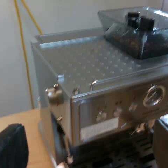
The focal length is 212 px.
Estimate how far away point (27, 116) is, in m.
0.736
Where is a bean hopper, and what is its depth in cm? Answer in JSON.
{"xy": [151, 31], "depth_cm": 35.3}
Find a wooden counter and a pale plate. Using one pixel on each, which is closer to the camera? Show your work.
Wooden counter: at (4, 120), depth ≈ 71.7 cm
Pale plate: at (99, 132), depth ≈ 33.9 cm
Compare the depths: 33.9 < 71.7
Answer: pale plate
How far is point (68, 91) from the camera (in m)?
0.299
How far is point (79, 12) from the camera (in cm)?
115.3
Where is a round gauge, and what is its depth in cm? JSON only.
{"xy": [154, 95], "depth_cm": 35.2}
